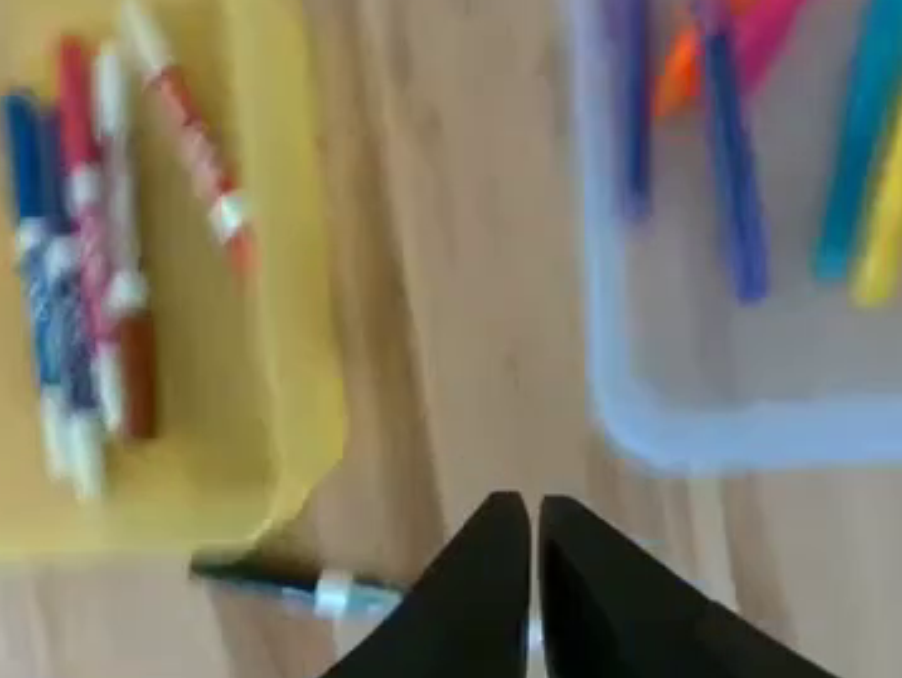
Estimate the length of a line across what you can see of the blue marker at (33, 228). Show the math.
Physical size ≈ 13.5 cm
Endpoints: (18, 91), (62, 477)
Apparent size = √((62 − 18)² + (477 − 91)²) = 388 px
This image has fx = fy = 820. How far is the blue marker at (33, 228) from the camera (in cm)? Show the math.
Distance = focal length × physical size ÷ apparent size = 820 × 13.5 ÷ 388 = 28.5 cm
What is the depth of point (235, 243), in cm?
26.7
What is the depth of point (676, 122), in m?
0.245
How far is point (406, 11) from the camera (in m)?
0.263
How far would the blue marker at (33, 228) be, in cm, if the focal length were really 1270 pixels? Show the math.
Distance = focal length × physical size ÷ apparent size = 1270 × 13.5 ÷ 388 = 44.2 cm
